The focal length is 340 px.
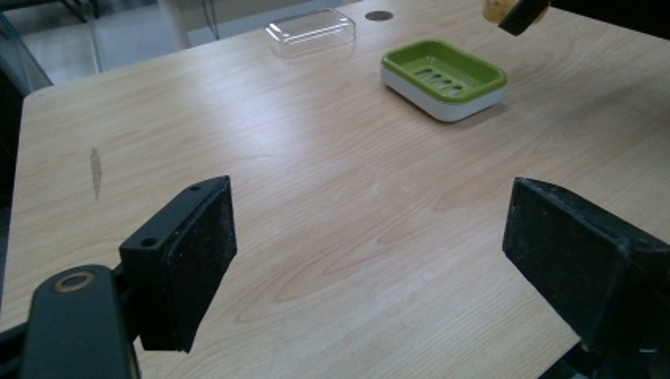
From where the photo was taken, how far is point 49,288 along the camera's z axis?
6.0cm

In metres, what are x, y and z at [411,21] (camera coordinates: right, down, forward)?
(0.134, -0.288, 0.585)

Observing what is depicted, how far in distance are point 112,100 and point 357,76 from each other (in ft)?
1.087

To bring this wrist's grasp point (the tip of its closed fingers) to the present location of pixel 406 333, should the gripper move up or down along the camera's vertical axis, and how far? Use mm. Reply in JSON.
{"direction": "down", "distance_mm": 87}

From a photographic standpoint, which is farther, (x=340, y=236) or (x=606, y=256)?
(x=340, y=236)

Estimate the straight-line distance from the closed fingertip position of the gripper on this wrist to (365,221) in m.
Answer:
0.176

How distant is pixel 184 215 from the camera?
0.076 m

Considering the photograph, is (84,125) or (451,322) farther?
(84,125)

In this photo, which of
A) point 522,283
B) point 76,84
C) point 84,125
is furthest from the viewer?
point 76,84

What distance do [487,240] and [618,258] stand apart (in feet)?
0.706

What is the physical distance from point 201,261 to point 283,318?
6.69 inches

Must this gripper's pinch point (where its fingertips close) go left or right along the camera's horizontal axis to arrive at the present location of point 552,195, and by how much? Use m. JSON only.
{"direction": "right", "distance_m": 0.043}

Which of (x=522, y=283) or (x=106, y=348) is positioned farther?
(x=522, y=283)

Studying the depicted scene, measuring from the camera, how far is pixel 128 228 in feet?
0.975

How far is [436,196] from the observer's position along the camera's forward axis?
0.302 metres

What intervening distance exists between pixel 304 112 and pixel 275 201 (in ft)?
0.464

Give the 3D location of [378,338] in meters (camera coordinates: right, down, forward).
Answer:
(0.029, 0.097, 0.220)

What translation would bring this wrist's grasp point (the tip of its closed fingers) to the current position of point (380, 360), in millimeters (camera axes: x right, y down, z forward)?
(18, 100, 97)

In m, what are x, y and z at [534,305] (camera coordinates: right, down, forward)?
(0.135, 0.079, 0.228)

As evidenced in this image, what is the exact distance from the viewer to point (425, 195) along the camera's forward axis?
303 mm

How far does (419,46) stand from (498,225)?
264mm

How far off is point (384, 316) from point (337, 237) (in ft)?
0.242

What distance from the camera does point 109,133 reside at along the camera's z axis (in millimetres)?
403

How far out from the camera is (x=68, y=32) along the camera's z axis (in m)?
2.622

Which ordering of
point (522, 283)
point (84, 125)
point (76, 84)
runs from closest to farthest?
point (522, 283)
point (84, 125)
point (76, 84)

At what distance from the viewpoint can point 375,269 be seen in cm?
25.5

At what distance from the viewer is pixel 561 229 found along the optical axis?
0.257 feet
